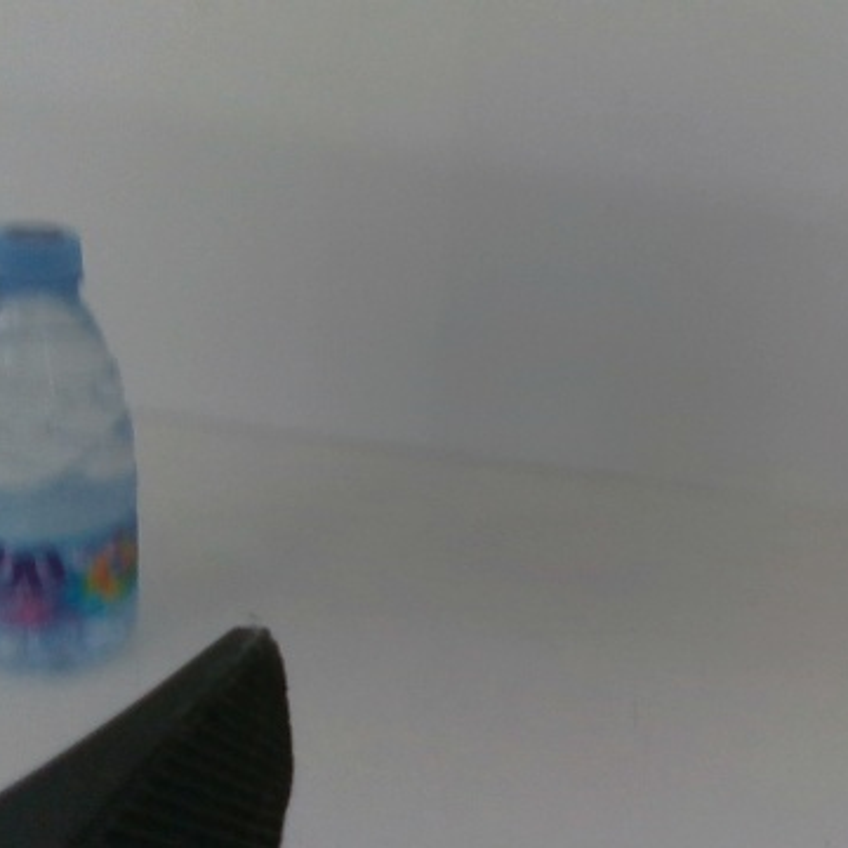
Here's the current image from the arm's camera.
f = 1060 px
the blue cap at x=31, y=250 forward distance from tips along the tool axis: 26 cm
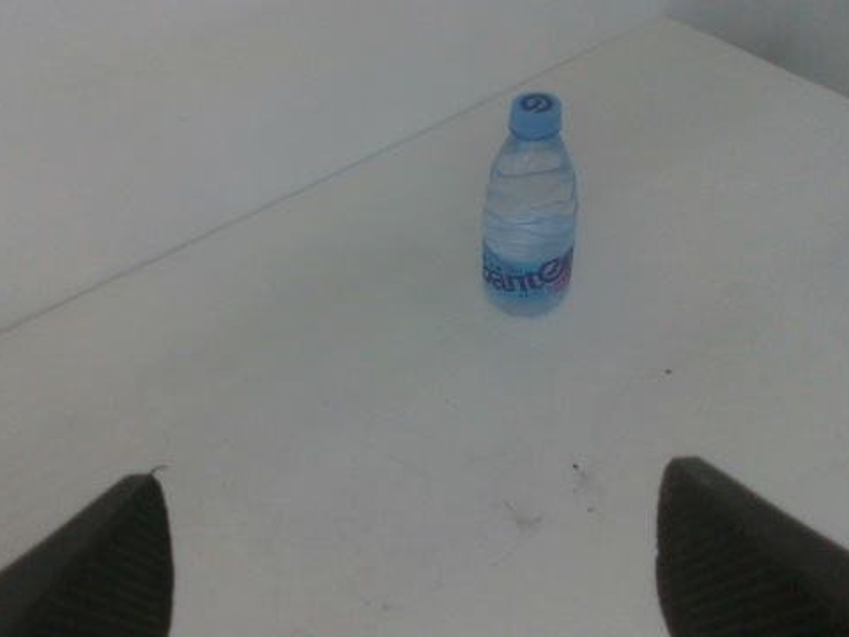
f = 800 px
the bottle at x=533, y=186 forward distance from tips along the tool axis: 40 cm
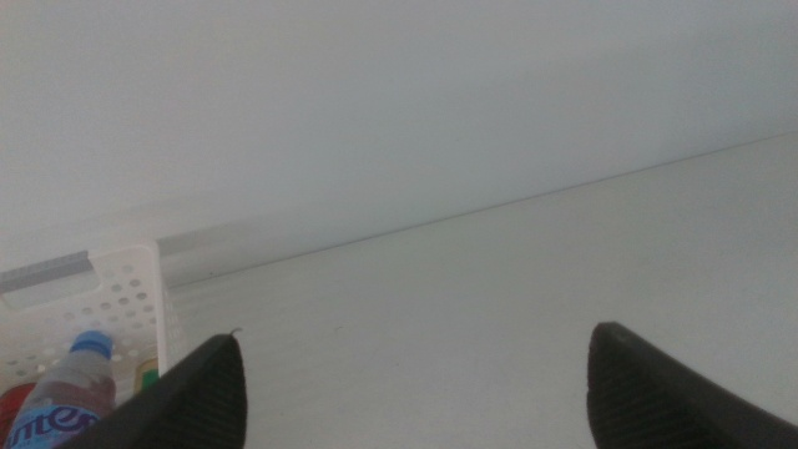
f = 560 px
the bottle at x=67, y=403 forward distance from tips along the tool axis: 26 cm
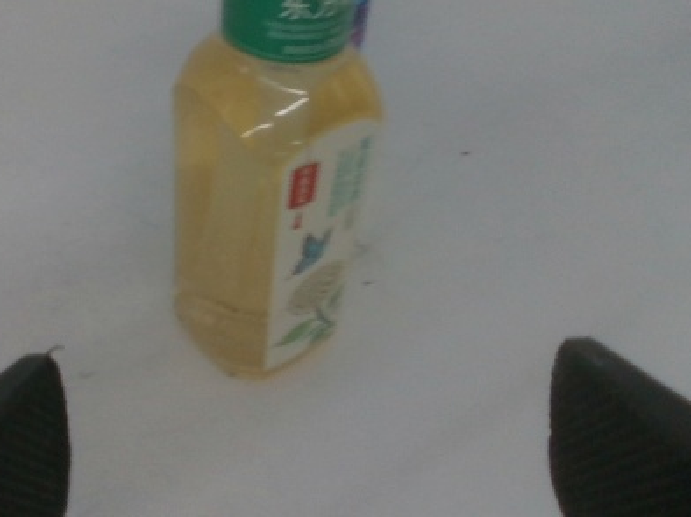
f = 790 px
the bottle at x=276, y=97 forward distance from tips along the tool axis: 13 cm
